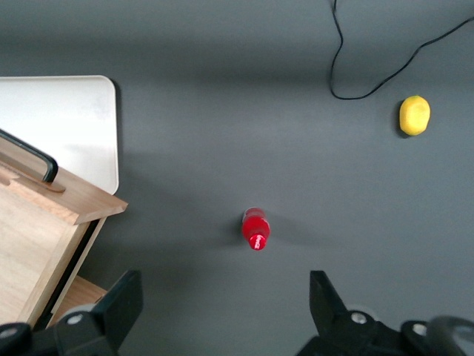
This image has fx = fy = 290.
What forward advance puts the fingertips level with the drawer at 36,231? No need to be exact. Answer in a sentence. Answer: The approach depth from the fingertips to the drawer at 36,231 is about 0.27 metres.
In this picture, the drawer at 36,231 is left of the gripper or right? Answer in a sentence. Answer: In the photo, the drawer at 36,231 is found to the left of the gripper.
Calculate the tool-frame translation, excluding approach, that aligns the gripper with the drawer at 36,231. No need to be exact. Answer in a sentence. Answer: To center the drawer at 36,231 on the tool axis, the gripper moves 0.31 metres to the left and 0.06 metres down.
